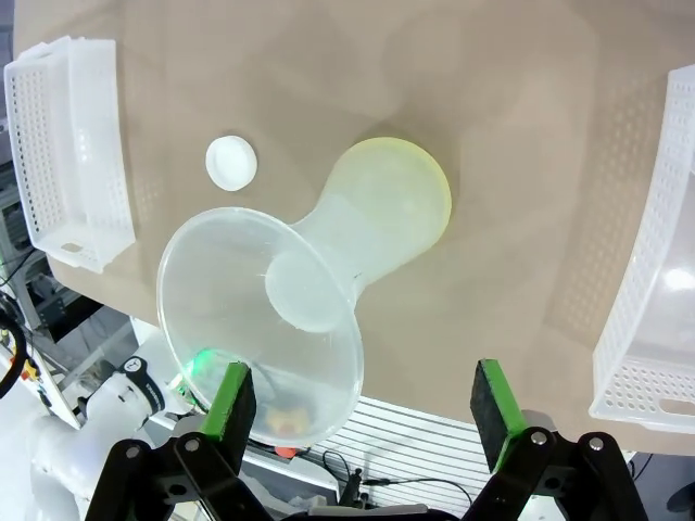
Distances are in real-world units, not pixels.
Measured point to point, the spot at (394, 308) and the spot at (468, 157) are 16.3 centimetres apart.
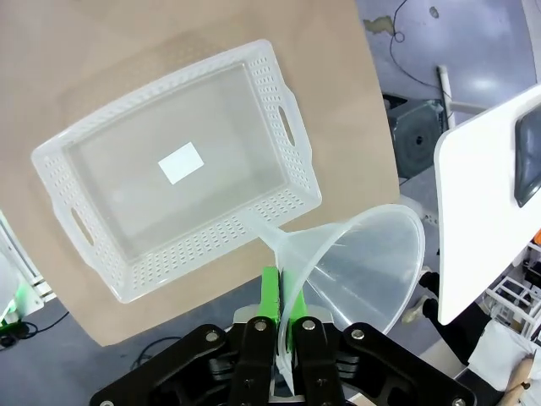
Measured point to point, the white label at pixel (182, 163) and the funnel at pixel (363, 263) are 29.0 centimetres apart.
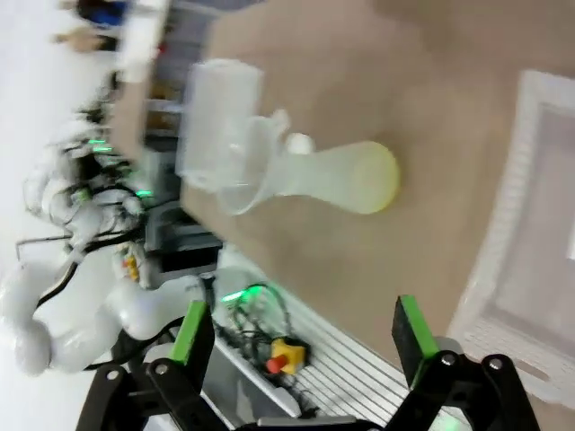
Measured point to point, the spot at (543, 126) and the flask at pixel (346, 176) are 24.4 centimetres apart.
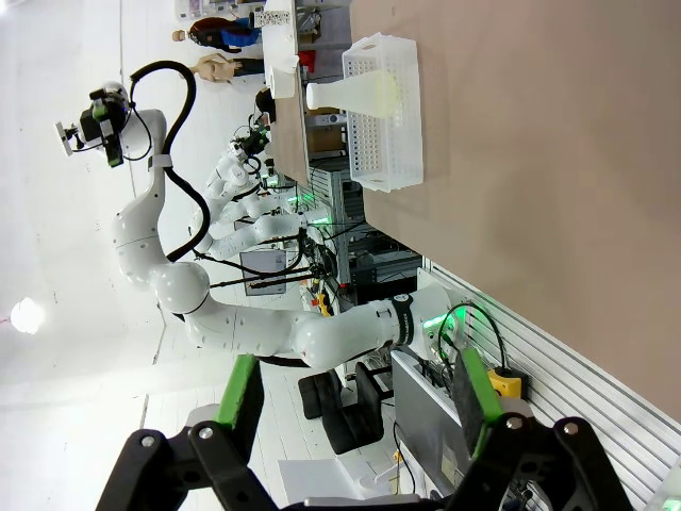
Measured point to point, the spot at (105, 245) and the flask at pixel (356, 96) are 351.5 centimetres apart.
